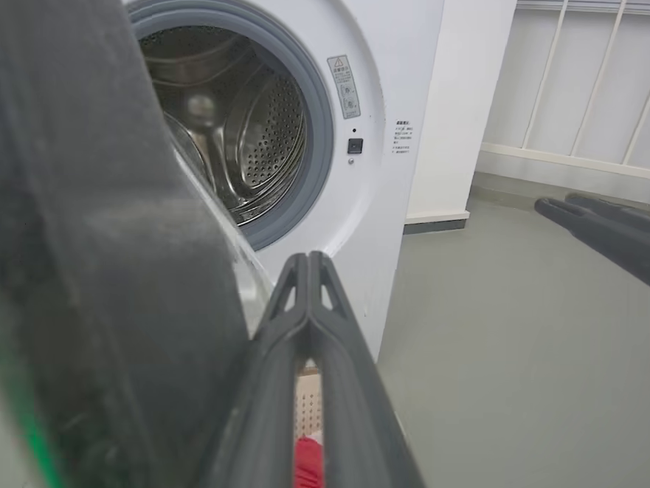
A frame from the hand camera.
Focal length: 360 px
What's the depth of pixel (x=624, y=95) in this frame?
56.9in
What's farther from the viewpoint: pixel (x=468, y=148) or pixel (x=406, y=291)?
pixel (x=468, y=148)
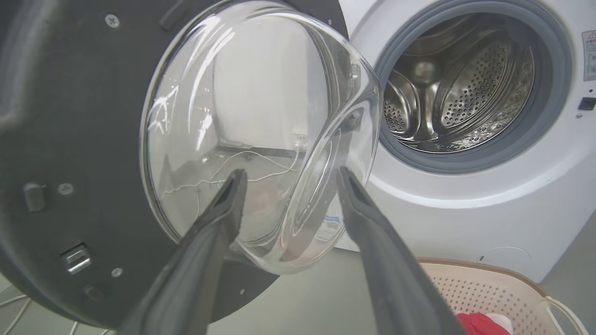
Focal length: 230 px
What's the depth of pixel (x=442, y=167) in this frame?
19.7in
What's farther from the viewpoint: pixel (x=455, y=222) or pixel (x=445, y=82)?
pixel (x=445, y=82)
